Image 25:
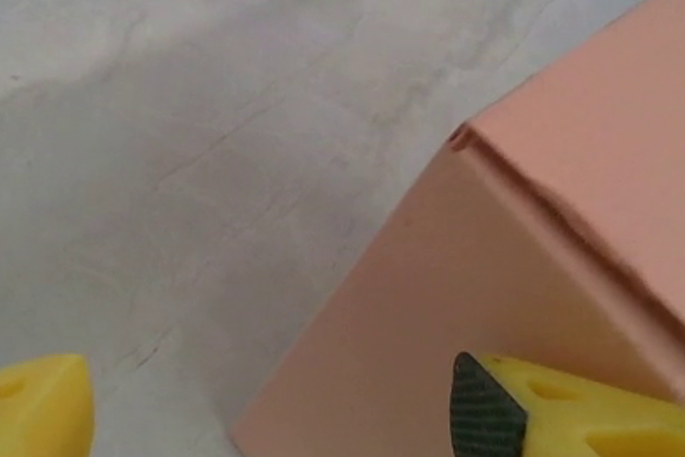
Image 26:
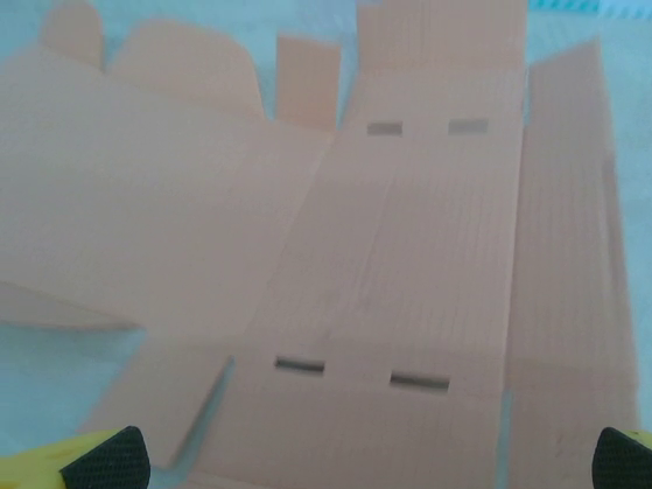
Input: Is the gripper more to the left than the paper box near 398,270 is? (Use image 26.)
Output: Yes
